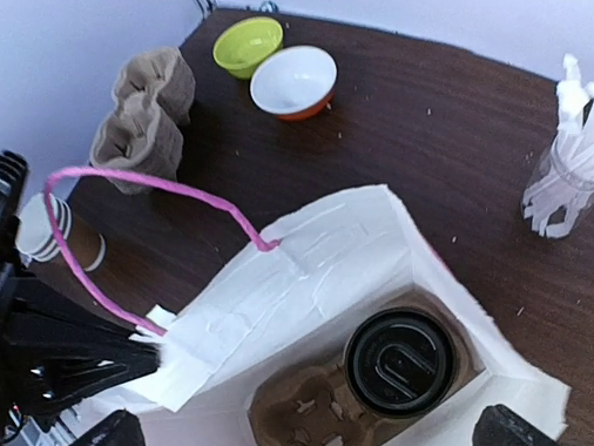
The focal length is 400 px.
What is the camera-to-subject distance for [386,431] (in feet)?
1.070

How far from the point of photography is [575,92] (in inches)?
8.26

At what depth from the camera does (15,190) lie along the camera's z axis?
0.130 meters

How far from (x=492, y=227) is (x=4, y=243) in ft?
1.434

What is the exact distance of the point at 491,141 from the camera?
1.472 ft

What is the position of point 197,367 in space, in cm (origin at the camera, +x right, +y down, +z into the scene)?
(-5.4, 7.8, 20.1)

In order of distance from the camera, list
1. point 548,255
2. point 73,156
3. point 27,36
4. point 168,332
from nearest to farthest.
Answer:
point 168,332
point 548,255
point 27,36
point 73,156

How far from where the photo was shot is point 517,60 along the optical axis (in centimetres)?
48.6

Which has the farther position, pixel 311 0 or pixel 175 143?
pixel 311 0

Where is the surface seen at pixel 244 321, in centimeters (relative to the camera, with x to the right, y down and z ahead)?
(-2.7, 5.0, 20.0)

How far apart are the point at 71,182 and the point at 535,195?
70.8 cm

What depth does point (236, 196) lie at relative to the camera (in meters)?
0.517

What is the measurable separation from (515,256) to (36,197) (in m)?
0.607

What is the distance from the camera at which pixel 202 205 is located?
20.75 inches

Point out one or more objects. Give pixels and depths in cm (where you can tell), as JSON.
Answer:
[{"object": "carrier", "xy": [304, 416], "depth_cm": 35.3}, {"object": "takeout coffee", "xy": [398, 360]}, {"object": "pink handle", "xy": [157, 177]}]

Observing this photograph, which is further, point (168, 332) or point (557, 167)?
point (557, 167)

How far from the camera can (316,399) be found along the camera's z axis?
358 mm

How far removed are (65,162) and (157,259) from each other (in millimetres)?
339
